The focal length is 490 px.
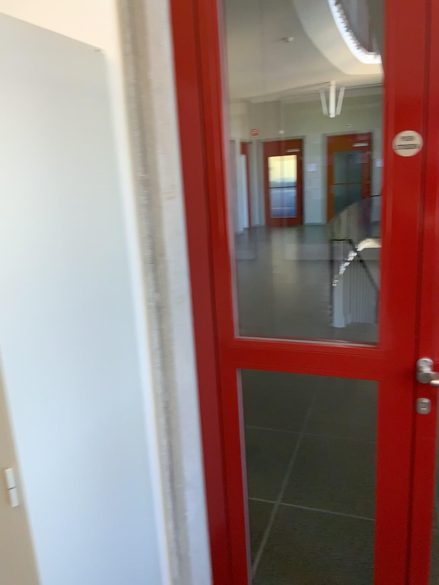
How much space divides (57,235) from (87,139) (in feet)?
0.86

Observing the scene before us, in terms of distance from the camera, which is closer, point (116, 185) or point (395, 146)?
point (395, 146)

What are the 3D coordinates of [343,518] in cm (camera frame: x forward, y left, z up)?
(224, -57, -107)

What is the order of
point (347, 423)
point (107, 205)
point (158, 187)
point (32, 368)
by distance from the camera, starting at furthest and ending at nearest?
point (347, 423) → point (158, 187) → point (107, 205) → point (32, 368)

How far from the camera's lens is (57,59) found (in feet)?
3.56

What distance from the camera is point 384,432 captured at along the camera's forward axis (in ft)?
4.50

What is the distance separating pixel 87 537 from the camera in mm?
1226

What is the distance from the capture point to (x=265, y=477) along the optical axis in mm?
2566

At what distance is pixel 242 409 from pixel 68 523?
635 mm

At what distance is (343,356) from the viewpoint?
136 cm

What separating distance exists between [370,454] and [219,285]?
1.78 metres

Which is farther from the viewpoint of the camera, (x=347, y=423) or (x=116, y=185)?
(x=347, y=423)

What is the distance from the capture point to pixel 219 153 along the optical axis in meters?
1.32

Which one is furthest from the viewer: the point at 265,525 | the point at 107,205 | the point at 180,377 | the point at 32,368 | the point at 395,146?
the point at 265,525

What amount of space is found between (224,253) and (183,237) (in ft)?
0.42

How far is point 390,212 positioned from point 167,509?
3.78ft

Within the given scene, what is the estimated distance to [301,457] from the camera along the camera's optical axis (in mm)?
2740

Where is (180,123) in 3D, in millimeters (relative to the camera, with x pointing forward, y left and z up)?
(1353, 105, 451)

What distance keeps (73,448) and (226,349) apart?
1.70ft

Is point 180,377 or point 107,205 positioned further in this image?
point 180,377

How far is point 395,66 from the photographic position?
1149mm

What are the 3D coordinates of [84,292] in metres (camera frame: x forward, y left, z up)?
(1.20, 0.33, -0.02)

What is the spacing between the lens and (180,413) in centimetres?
150
